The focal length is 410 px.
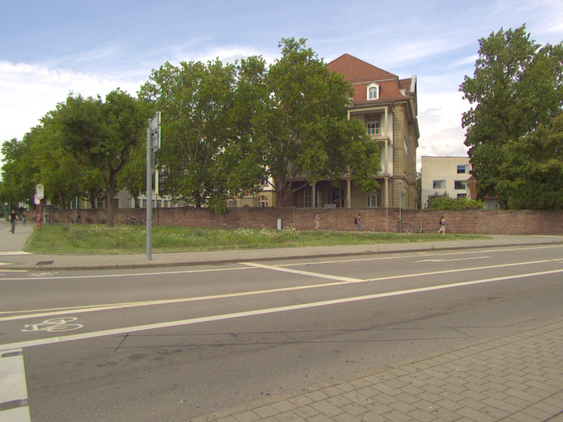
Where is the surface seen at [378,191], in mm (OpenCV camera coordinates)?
(12204, -2396, 52958)

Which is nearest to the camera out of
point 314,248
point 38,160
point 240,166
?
point 314,248

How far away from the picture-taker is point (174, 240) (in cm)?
1915

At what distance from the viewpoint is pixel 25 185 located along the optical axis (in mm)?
61422

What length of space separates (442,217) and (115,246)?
1256 inches

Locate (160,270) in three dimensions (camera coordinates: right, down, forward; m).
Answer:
(-3.58, 1.68, 11.85)

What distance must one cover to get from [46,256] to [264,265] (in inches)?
311

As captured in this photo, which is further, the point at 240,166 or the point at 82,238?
the point at 240,166

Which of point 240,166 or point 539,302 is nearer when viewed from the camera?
point 539,302

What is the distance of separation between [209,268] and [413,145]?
227ft

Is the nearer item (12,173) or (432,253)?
(432,253)

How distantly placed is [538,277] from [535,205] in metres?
36.1

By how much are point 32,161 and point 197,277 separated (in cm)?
5663

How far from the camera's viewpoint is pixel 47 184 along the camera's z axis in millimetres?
54133

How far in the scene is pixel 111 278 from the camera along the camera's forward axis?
10240 millimetres

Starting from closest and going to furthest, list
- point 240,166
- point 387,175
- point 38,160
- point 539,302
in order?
point 539,302 < point 240,166 < point 387,175 < point 38,160

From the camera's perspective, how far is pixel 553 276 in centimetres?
1090

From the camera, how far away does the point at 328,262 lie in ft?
47.2

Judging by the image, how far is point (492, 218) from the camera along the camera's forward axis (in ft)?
132

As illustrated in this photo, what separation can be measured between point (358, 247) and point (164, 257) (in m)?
9.53

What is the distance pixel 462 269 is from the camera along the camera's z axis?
12.3 metres

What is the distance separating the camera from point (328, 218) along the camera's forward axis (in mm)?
41833

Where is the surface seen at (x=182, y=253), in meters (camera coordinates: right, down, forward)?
(-3.84, 1.60, 15.59)
